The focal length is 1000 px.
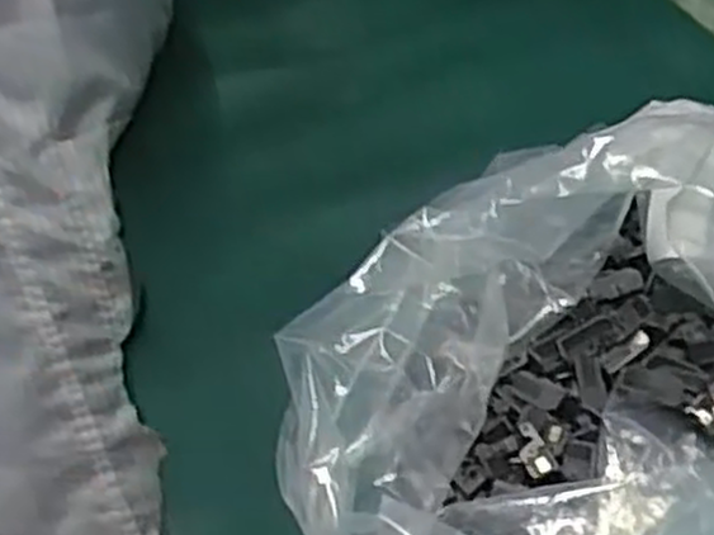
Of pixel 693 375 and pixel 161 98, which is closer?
pixel 693 375

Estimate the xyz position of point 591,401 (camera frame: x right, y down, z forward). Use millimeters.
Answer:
(82, 47, 340)

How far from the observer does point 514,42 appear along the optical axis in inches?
26.15

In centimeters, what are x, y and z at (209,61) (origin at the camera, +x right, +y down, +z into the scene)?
(-8.4, -12.8, 69.7)

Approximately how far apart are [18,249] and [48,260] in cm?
1.6

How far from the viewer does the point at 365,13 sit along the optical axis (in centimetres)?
72.1

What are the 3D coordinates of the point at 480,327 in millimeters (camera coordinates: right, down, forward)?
(44, 21, 347)

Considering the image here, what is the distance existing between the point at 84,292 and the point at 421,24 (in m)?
0.270

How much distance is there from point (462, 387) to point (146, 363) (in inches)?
7.38

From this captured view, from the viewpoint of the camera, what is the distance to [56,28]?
1.855 ft

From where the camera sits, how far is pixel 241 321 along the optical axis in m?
0.489

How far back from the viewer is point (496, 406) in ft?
1.162

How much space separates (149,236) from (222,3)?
0.283m

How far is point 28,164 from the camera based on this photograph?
22.23 inches

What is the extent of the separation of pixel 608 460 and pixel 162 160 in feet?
1.213

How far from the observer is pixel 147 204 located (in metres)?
0.582

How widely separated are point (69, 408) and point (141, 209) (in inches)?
5.27

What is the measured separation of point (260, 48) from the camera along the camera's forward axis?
0.712m

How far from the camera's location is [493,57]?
0.657 m
